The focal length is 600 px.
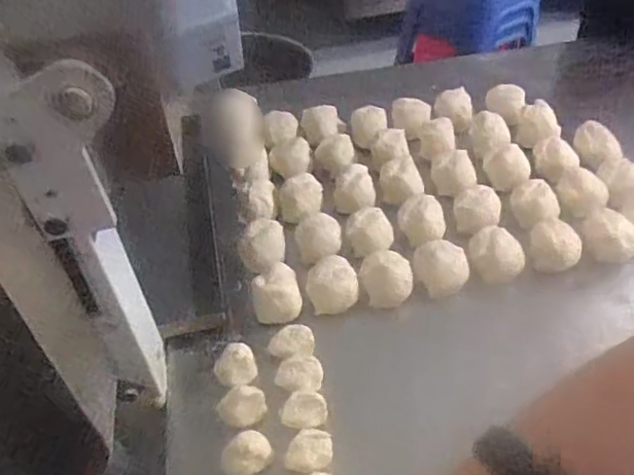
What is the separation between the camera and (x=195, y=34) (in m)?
1.283

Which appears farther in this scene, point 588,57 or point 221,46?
point 221,46

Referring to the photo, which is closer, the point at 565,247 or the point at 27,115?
the point at 27,115

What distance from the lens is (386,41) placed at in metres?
2.540

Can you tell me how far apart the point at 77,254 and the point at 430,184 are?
0.414 metres

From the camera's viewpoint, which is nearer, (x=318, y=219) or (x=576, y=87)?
(x=318, y=219)

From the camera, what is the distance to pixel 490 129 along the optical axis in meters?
0.699

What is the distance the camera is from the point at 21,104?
0.295 m

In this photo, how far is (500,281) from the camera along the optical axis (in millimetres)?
564

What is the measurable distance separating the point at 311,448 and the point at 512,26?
1.717 m

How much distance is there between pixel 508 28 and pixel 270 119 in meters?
1.355

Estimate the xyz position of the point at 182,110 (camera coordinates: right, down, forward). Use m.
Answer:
(-0.193, -0.183, 0.866)

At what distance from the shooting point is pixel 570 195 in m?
0.629

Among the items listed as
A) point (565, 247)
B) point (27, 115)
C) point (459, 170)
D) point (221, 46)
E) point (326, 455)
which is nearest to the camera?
point (27, 115)

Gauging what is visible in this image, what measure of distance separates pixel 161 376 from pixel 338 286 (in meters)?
0.171

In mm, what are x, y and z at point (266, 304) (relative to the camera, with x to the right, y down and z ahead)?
(-46, 61, 548)

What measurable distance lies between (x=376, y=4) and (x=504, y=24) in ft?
2.429

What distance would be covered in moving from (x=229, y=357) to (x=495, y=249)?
265 millimetres

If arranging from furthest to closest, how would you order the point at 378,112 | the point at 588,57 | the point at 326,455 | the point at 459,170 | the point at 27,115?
the point at 588,57
the point at 378,112
the point at 459,170
the point at 326,455
the point at 27,115

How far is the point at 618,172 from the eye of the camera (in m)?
0.632

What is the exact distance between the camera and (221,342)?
542 millimetres

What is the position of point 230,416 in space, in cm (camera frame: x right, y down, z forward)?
(-6.8, 14.1, 47.3)

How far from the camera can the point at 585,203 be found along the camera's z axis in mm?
617
